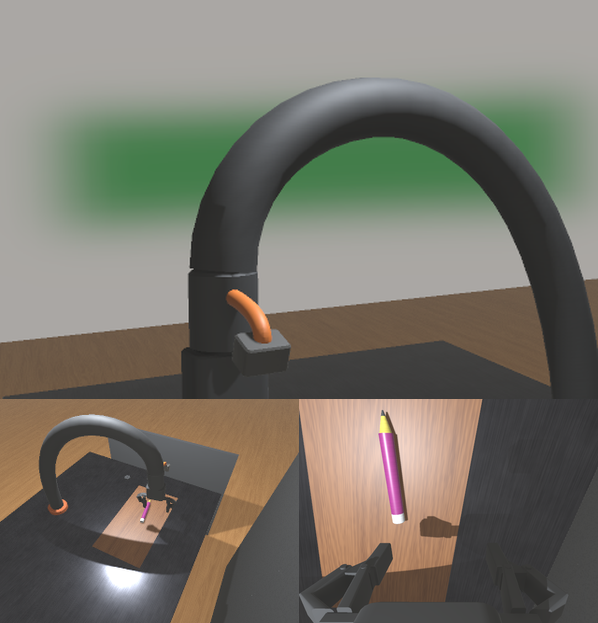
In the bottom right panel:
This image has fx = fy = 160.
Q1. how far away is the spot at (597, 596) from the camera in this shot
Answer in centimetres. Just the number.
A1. 41.5

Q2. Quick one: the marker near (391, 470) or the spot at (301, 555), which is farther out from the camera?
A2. spot at (301, 555)

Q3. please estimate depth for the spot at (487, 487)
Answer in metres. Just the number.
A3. 0.246

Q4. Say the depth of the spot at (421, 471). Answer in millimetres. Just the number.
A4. 234

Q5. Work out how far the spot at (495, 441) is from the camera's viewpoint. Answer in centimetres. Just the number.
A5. 22.4

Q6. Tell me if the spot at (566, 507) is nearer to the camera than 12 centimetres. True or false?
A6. False.

